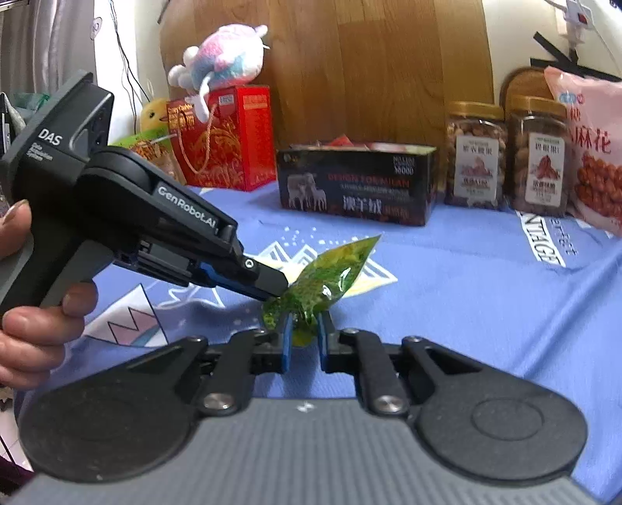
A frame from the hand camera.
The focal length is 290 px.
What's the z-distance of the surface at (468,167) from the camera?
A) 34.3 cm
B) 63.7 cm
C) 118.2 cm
A
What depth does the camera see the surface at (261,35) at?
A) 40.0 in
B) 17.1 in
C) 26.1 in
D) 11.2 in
B
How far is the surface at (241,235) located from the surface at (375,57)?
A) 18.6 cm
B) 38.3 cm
B
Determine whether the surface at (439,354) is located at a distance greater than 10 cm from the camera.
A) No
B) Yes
A
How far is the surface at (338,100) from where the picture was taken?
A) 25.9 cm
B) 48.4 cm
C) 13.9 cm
B
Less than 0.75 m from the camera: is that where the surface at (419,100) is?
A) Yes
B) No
A
